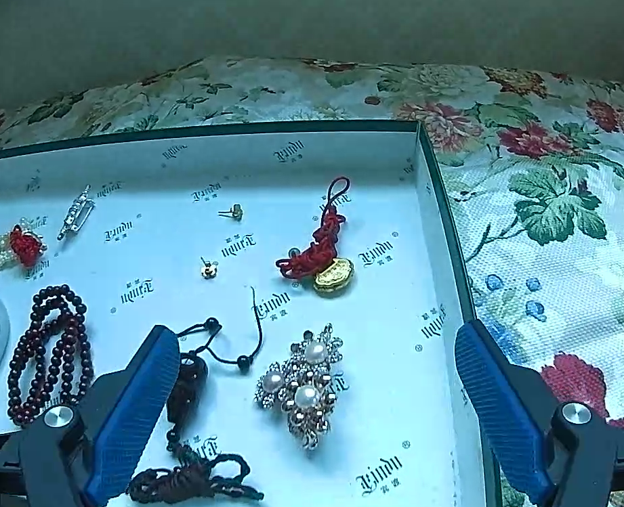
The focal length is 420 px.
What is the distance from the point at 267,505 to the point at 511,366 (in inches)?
4.17

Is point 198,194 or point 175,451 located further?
point 198,194

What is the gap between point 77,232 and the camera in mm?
230

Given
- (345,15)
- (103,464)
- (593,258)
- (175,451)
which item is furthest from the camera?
(345,15)

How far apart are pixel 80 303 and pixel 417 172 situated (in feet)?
0.646

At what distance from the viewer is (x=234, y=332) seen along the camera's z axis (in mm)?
186

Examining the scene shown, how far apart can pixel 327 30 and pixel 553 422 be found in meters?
0.447

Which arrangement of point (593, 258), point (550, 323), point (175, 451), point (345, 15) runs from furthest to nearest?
point (345, 15), point (593, 258), point (550, 323), point (175, 451)

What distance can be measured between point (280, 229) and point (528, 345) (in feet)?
0.457

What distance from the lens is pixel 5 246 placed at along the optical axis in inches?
8.54

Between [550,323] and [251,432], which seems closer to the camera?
[251,432]

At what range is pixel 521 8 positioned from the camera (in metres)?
0.380

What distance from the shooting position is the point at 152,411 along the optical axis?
0.092 m

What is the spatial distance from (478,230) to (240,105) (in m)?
0.203

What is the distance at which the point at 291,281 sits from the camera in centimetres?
20.2

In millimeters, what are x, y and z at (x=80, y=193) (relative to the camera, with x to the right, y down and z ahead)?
(-159, -38, 252)

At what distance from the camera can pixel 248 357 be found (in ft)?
0.573

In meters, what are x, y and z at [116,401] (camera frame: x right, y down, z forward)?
(-0.043, 0.034, 0.081)

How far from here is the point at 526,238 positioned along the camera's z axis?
0.693 ft

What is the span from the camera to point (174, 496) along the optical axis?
13.3cm

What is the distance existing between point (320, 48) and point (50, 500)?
1.548 ft

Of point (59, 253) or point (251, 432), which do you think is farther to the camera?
point (59, 253)

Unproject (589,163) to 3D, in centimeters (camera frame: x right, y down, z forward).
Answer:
(20.4, -6.2, 25.1)
